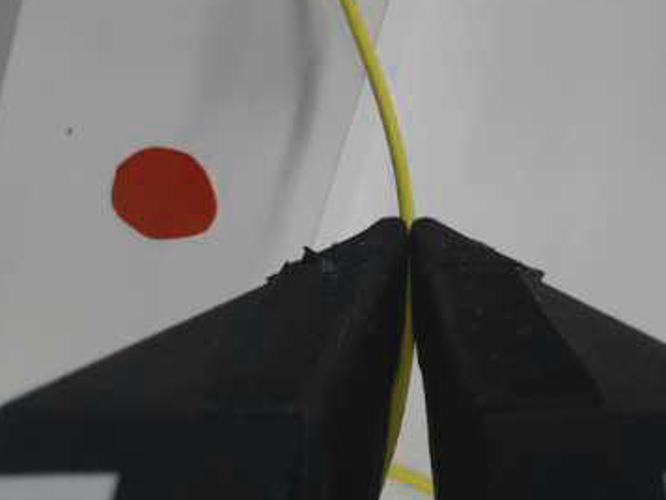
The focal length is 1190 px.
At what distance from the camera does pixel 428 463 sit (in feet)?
0.75

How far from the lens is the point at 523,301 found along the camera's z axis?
0.11 metres

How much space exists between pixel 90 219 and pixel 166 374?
0.359ft

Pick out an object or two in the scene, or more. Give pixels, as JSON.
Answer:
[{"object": "solder", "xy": [360, 47]}]

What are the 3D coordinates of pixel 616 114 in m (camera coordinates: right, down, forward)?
(0.050, -0.024, 0.207)

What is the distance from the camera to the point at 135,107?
18.6 centimetres

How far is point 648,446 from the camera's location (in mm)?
74

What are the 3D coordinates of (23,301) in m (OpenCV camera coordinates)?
(-0.050, 0.008, 0.196)

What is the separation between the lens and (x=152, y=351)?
9.3 cm

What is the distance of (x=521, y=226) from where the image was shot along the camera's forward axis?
21.3cm

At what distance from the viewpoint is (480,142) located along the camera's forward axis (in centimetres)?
20.8

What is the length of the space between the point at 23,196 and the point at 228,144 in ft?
0.11

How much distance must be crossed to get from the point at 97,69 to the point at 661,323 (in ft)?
0.37

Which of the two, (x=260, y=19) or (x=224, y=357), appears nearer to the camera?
(x=224, y=357)

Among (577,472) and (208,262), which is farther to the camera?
(208,262)

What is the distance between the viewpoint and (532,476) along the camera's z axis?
7.2 cm

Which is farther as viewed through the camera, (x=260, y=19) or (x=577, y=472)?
(x=260, y=19)

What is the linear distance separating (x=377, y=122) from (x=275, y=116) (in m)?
0.03
